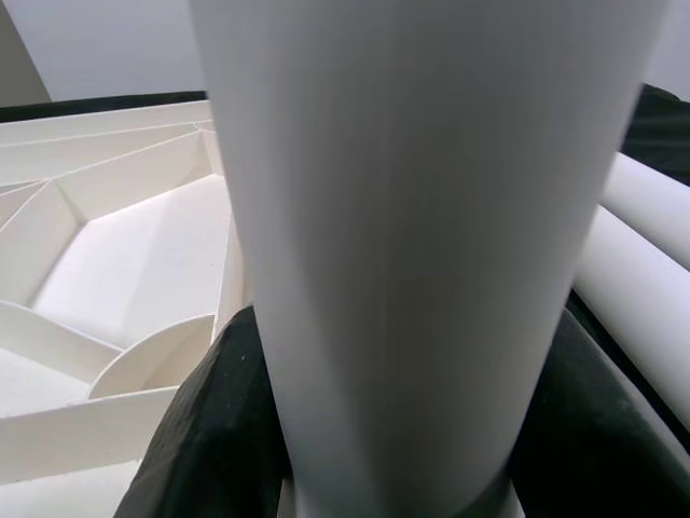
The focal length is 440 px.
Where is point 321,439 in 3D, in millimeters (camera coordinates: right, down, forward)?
(-3, 25, 58)

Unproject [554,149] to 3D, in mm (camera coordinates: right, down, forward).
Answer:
(24, -12, 49)

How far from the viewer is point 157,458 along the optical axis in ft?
0.18

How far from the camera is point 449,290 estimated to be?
0.06 meters

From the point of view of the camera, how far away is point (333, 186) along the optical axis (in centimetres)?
5.1

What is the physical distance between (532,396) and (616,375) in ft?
0.04

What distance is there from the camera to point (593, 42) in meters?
0.04

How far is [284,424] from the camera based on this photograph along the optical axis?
62 millimetres

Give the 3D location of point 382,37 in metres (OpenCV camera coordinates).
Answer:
(0.004, -0.021, 0.043)

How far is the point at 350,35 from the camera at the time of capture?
0.04 metres

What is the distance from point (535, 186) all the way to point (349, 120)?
2.3cm

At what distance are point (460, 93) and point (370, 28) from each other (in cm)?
1.1

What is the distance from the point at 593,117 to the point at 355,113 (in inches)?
1.06

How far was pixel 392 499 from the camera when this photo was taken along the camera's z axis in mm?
58

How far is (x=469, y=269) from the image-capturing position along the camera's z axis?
0.180ft

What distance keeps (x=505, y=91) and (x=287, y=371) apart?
0.04 meters

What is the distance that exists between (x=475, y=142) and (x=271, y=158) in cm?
2.4

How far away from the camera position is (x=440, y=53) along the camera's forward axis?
1.70 inches
